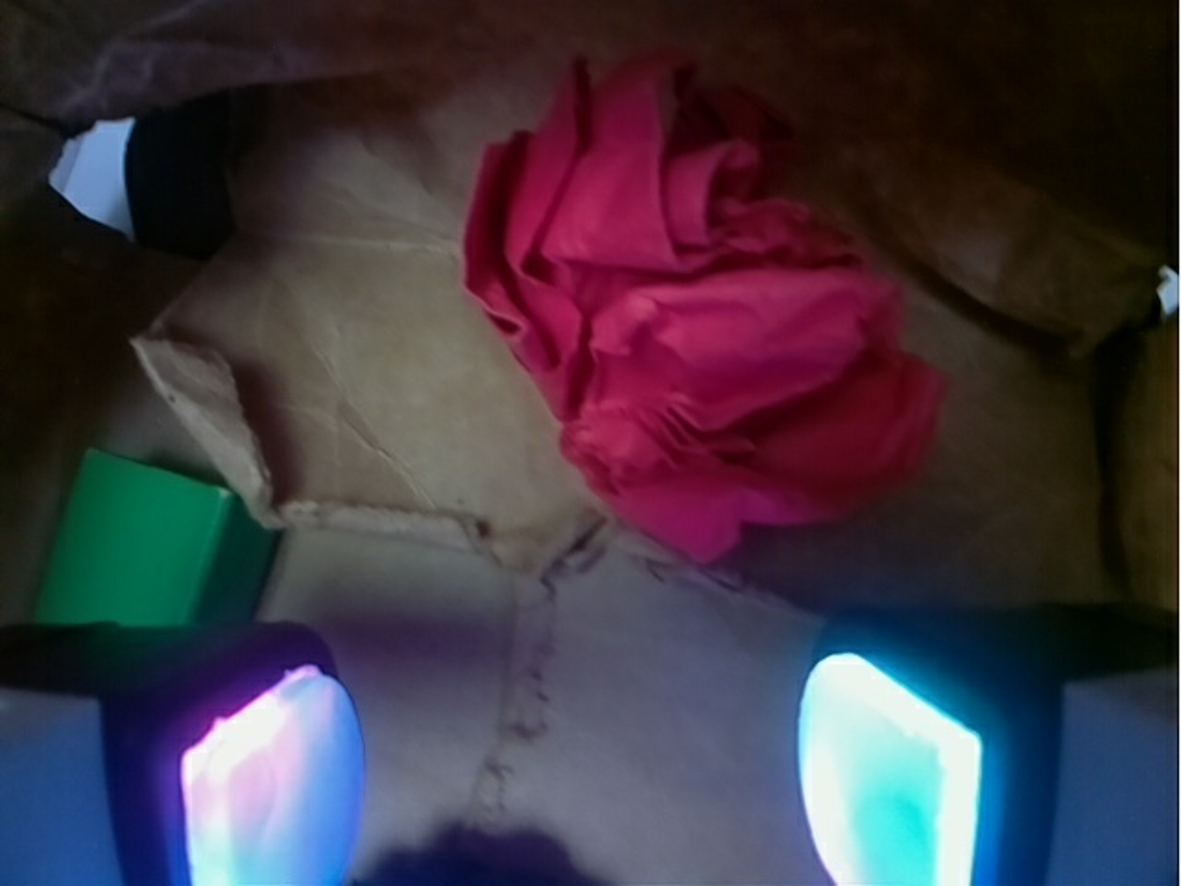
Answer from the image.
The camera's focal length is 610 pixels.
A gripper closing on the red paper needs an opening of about 3.8 cm.
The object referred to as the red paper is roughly 5.6 cm long.
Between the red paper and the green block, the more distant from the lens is the green block.
